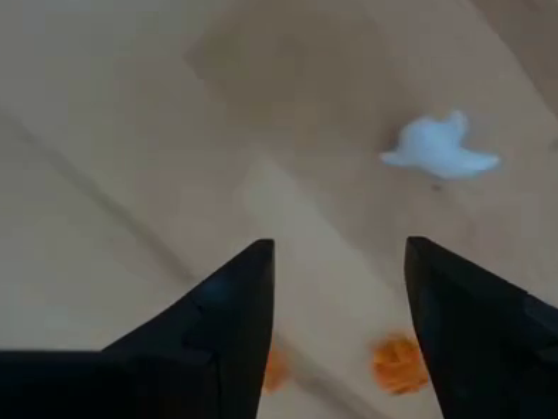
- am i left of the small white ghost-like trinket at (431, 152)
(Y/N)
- Y
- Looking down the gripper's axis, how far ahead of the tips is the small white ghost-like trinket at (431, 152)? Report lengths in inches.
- Estimated 1.8 inches.
